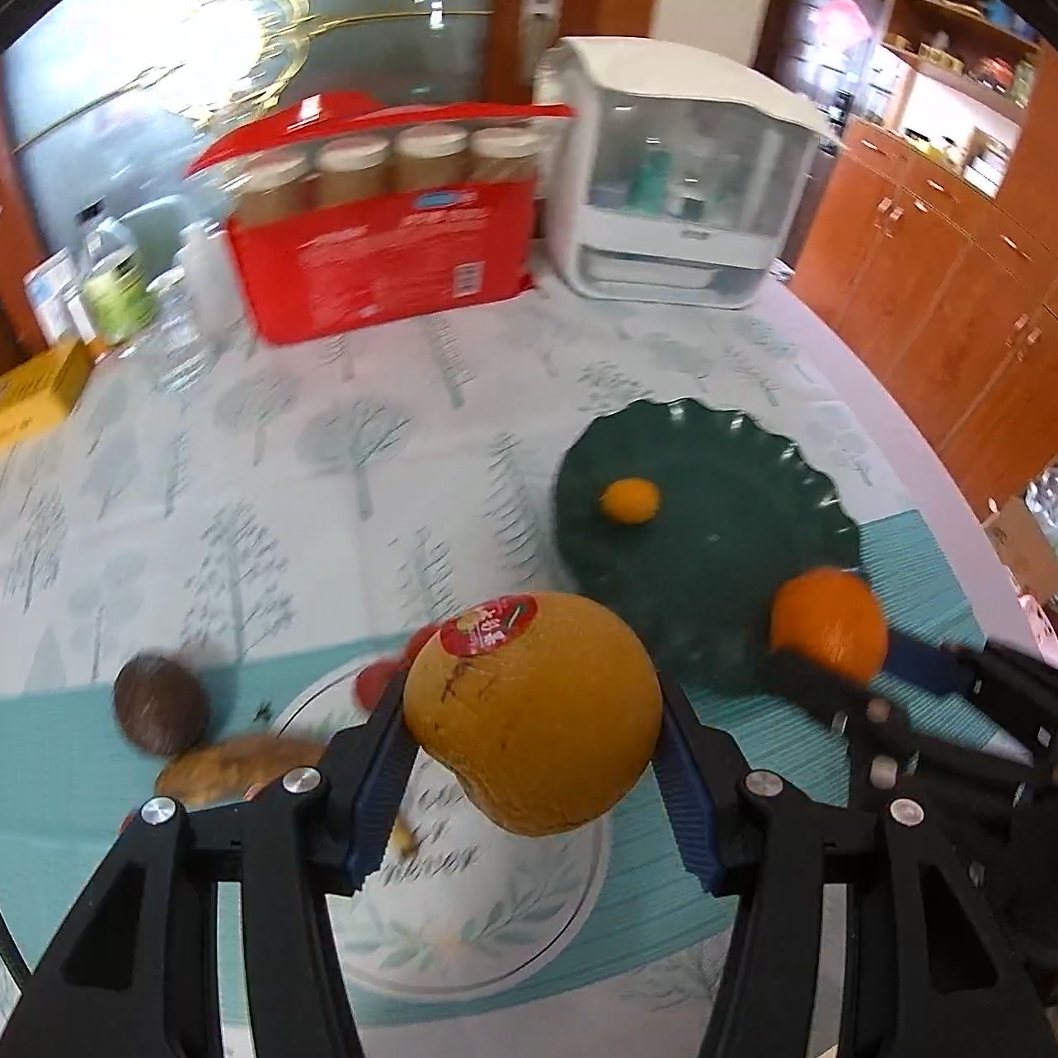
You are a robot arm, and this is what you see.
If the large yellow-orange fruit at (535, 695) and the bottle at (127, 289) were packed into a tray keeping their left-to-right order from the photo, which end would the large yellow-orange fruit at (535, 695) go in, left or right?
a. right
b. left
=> a.
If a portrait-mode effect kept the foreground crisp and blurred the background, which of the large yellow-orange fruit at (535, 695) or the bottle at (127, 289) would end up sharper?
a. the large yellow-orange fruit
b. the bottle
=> a.
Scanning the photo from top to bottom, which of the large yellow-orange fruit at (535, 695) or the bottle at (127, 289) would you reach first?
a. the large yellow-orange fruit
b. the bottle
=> b.
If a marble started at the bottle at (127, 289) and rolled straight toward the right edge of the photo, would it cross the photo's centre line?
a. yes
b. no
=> a.
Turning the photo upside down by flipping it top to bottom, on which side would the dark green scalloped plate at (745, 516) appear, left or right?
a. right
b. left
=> a.
